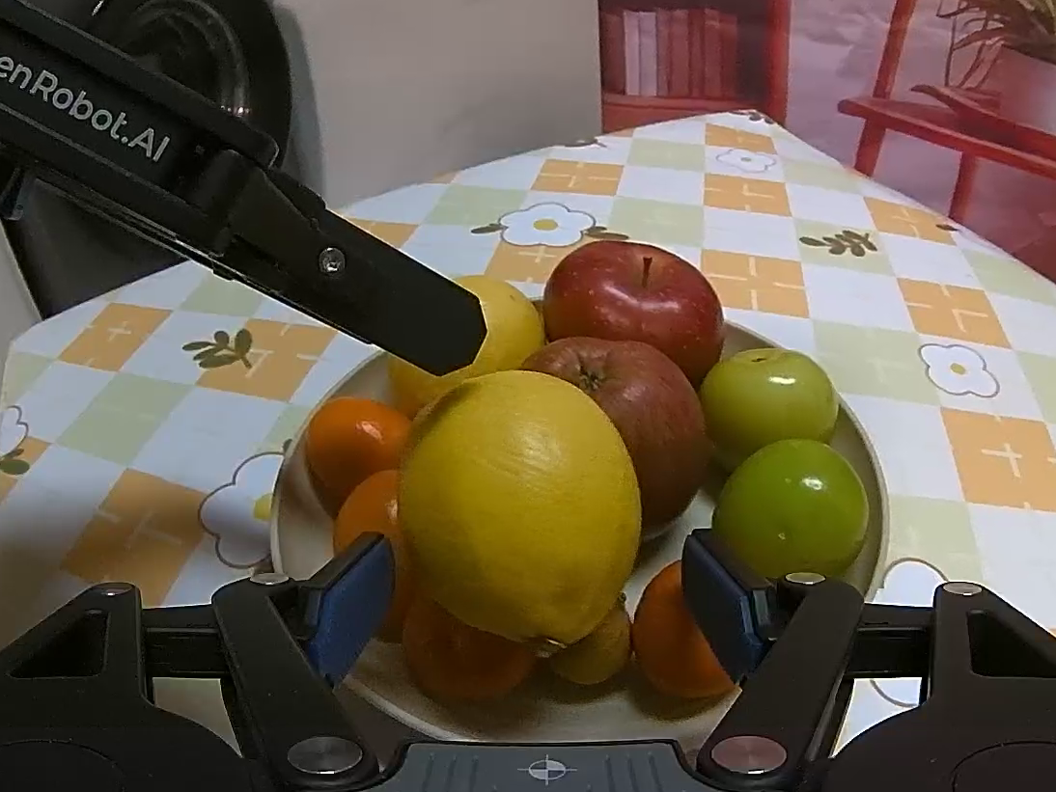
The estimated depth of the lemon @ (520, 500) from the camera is 12.9 cm.
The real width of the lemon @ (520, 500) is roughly 5.0 cm.
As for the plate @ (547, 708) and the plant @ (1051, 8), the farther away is the plant.
